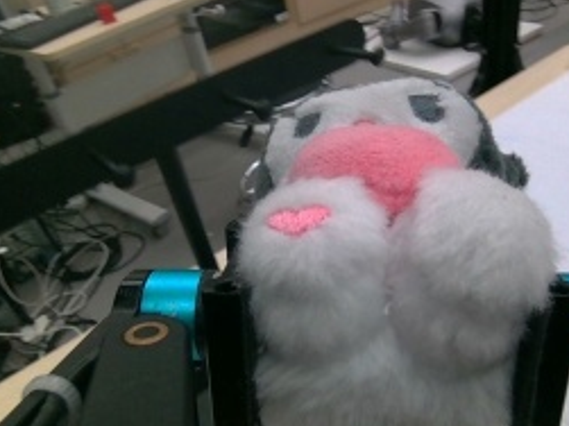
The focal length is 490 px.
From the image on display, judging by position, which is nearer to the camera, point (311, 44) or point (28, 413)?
point (28, 413)

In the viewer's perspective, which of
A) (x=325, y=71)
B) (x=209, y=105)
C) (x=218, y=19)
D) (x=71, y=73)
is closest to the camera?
(x=209, y=105)

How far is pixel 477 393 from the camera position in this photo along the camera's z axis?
0.067 metres

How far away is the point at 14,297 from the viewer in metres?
1.381

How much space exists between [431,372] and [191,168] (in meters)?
1.935

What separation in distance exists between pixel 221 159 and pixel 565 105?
5.073 ft

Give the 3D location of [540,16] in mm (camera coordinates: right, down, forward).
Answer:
(1383, -1059, 2560)

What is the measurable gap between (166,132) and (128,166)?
2.5 cm

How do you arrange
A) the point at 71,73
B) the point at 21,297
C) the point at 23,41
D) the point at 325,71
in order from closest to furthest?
the point at 325,71
the point at 23,41
the point at 21,297
the point at 71,73

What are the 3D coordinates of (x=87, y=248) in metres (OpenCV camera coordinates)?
(-0.628, 0.114, 1.621)

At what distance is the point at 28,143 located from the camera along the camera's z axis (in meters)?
2.489

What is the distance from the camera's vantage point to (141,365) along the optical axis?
65 mm

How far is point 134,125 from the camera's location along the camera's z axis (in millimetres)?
224

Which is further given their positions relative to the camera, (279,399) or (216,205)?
(216,205)

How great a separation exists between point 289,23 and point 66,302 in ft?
6.885

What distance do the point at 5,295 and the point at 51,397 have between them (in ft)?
4.905

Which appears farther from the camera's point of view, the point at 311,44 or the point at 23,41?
the point at 23,41

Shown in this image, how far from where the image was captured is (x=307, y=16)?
2.918 metres

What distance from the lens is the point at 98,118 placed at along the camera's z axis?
178.3 cm

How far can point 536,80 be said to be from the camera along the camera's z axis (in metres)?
0.631

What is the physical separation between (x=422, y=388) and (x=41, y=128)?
9.244ft

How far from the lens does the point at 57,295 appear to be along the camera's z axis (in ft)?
4.833

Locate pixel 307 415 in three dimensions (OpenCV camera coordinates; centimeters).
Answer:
(0.3, 2.8, 6.8)
